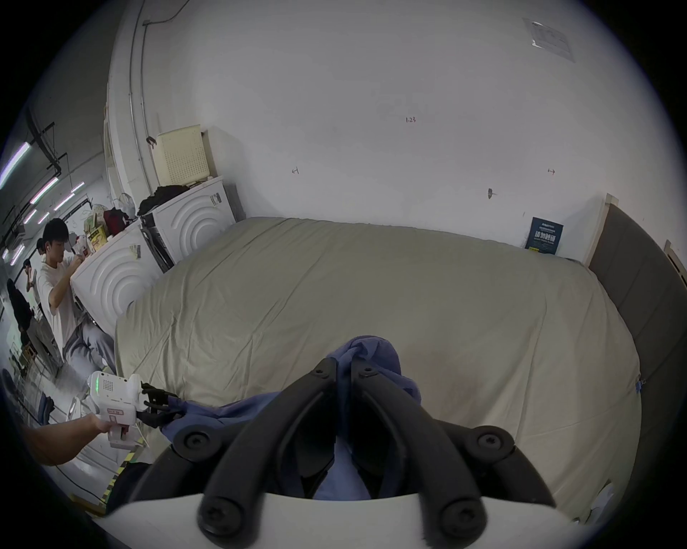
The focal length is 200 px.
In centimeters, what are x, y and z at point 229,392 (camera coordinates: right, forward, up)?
(-24.7, 34.6, -25.7)

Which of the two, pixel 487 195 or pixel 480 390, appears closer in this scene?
pixel 480 390

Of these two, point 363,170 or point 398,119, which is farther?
point 363,170

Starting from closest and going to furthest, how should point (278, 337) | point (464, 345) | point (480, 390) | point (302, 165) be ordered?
point (480, 390), point (464, 345), point (278, 337), point (302, 165)

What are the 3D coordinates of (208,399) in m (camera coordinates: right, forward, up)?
(-0.302, 0.332, -0.279)

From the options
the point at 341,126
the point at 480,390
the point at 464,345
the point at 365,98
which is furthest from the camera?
the point at 341,126

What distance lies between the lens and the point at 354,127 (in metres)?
0.75

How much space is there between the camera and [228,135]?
1.06 m

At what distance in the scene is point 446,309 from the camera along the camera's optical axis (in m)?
0.46

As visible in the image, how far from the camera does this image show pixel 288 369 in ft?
1.28

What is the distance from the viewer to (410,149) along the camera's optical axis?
2.332 ft

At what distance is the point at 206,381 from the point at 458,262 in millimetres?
804

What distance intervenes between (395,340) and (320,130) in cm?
96.3

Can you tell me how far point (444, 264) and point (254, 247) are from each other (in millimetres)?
792

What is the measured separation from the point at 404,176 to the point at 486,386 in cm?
81.8

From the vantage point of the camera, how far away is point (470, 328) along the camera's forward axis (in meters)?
0.40

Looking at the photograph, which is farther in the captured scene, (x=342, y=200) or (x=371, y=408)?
(x=342, y=200)

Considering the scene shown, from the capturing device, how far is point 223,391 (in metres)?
0.35

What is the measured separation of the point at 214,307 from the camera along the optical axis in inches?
22.67

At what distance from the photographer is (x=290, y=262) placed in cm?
72.8

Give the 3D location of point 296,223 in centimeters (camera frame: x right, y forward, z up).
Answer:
(-25.3, 104.6, 27.5)

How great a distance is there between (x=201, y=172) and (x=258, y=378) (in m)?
1.57

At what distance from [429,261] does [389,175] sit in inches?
17.64
